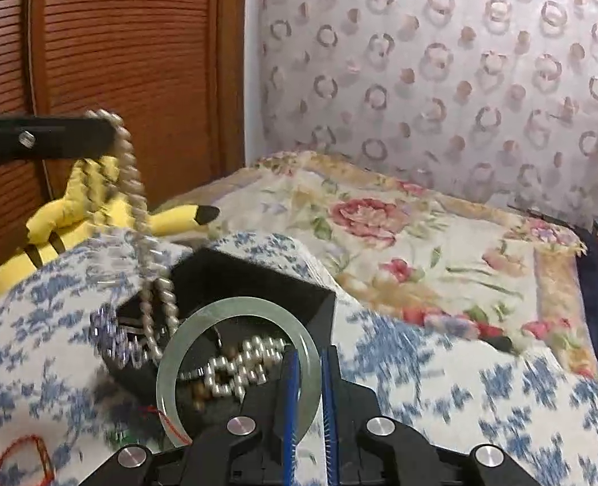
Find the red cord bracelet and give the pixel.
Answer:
[21, 468]

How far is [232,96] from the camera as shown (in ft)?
5.02

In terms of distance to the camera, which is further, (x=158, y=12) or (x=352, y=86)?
(x=352, y=86)

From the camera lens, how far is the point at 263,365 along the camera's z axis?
9.33 inches

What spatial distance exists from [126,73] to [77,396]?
0.98 meters

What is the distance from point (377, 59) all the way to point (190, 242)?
1.60m

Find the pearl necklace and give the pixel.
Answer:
(141,229)

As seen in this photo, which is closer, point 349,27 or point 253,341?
point 253,341

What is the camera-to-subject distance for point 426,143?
188.7cm

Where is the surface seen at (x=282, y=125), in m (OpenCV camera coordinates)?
(-0.113, -0.787, 2.258)

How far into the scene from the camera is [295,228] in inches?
40.21

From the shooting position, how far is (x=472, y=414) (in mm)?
210

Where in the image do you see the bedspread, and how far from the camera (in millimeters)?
(511, 400), 216 millimeters

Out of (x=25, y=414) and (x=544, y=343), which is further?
(x=544, y=343)

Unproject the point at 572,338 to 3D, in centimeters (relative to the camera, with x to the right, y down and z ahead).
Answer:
(63.2, 20.7, 60.9)

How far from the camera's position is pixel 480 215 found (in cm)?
115.2

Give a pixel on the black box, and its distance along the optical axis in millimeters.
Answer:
[306, 300], 257 millimeters

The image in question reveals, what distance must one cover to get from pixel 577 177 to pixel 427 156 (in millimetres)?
914

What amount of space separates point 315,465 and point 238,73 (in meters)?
2.17

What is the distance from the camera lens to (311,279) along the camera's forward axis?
0.78 meters

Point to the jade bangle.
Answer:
(175, 354)

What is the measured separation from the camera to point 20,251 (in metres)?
0.52
